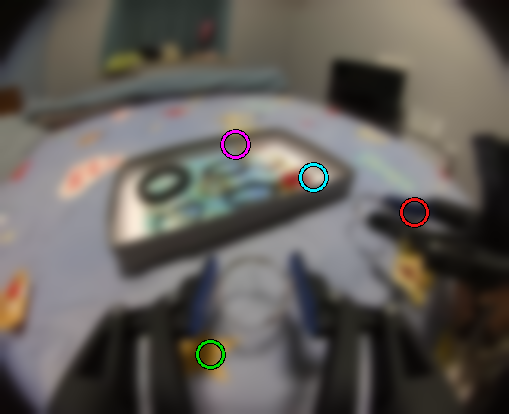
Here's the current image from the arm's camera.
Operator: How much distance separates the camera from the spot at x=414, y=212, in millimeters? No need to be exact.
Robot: It's roughly 157 mm from the lens.
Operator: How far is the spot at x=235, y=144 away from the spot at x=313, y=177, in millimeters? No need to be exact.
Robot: It comes to 152 mm.
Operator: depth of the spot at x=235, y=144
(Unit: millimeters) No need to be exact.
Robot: Approximately 337 mm.
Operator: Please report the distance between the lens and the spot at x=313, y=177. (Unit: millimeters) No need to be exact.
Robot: The camera is 284 mm from the spot at x=313, y=177.
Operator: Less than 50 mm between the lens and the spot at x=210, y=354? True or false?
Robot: False
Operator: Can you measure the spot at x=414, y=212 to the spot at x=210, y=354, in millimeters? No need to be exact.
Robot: I get 226 mm.
